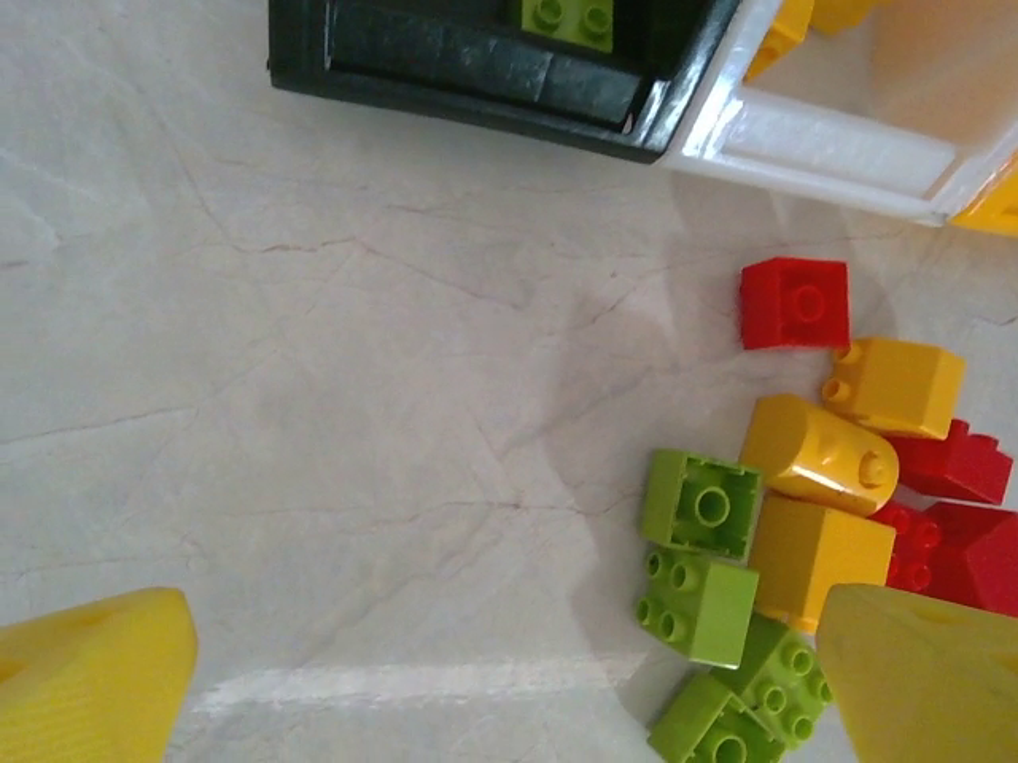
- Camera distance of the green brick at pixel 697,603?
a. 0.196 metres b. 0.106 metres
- a
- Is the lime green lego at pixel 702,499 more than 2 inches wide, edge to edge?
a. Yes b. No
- b
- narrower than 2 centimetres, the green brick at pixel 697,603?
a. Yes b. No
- b
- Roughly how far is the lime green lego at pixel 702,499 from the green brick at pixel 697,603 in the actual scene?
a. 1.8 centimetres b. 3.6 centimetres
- b
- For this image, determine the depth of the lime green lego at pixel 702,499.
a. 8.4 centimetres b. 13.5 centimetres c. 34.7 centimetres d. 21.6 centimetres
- d
